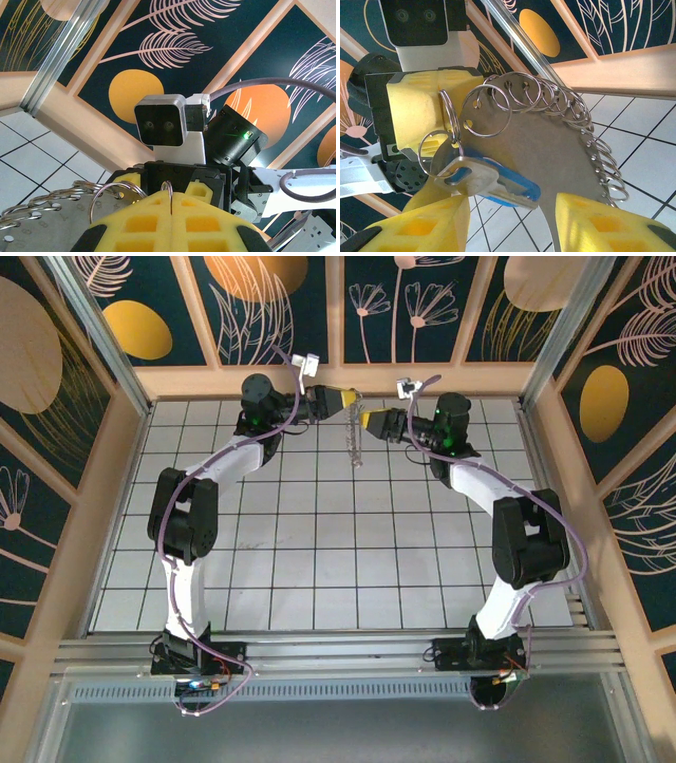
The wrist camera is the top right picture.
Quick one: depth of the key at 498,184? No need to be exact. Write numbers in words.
ten centimetres
